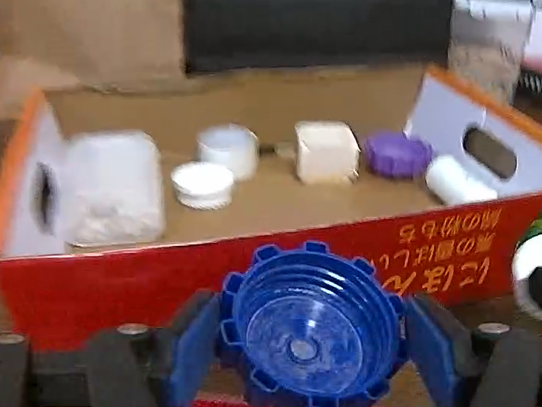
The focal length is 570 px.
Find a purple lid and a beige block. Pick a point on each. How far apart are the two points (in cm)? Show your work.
Purple lid: at (397, 153), depth ≈ 43.3 cm
Beige block: at (325, 152), depth ≈ 41.6 cm
Difference across the image ≈ 5.6 cm
Depth difference = 43.3 − 41.6 = 1.7 cm
Straight-line distance = √(difference across the image² + depth difference²) = √(5.6² + 1.7²) = 5.9 cm
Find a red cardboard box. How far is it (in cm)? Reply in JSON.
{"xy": [396, 259], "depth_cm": 26.5}
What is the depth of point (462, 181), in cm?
38.6
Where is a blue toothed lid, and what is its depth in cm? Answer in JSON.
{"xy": [313, 335], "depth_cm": 14.9}
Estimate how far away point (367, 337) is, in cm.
14.9
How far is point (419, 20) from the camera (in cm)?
53.5
